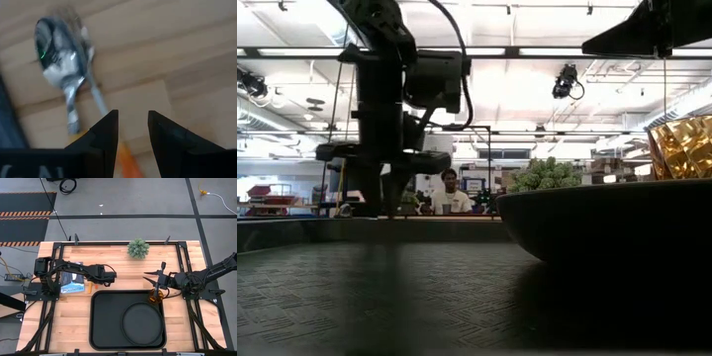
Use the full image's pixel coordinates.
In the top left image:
Depth estimate for the spoon located at (58, 54), please. Answer in a sentence. Answer: Its depth is about 12.5 cm.
What's the distance from my viewpoint to the orange handle located at (128, 160)? Tell me briefly. Answer: Looks like 13.2 cm.
how far is the point at (139, 99) from the spoon located at (58, 54) in real life
Tell me briefly. Answer: Straight line: 7.3 cm.
What's the camera depth reading for the point at (110, 28)? Tell me briefly. Answer: Roughly 13.1 cm from the viewpoint.
Can you tell how far the point at (139, 99) is from the camera? Tell me briefly. Answer: 13.0 cm, roughly.
From the camera, how far is the point at (183, 97)? Answer in a sentence. Answer: It's about 12.4 cm away.
Give me the range from the camera to the point at (212, 66). Tell me briefly. Answer: Maybe 12.0 cm.
the point at (205, 17) further than 7 cm from cam Answer: Yes
